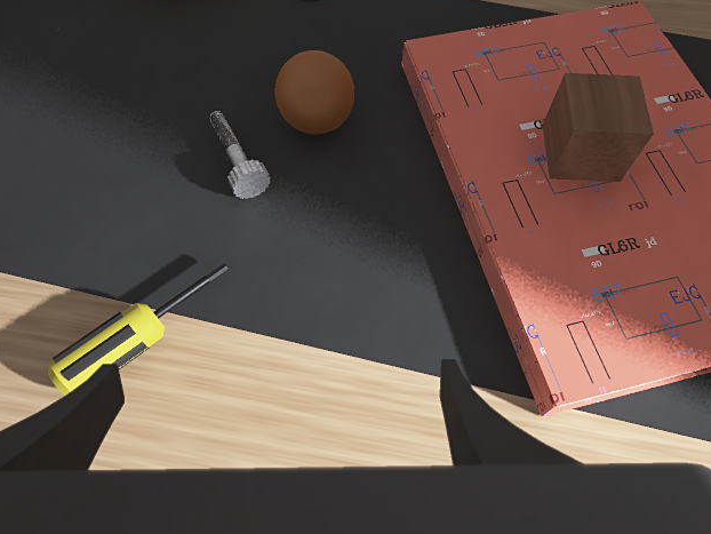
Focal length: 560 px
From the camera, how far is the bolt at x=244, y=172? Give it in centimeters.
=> 26.1 centimeters
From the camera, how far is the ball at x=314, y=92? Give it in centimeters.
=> 26.4 centimeters
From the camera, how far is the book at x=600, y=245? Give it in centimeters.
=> 24.6 centimeters
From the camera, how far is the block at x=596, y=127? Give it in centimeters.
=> 23.5 centimeters
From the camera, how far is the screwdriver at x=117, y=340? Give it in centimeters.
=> 22.2 centimeters
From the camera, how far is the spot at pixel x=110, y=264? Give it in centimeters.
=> 25.9 centimeters
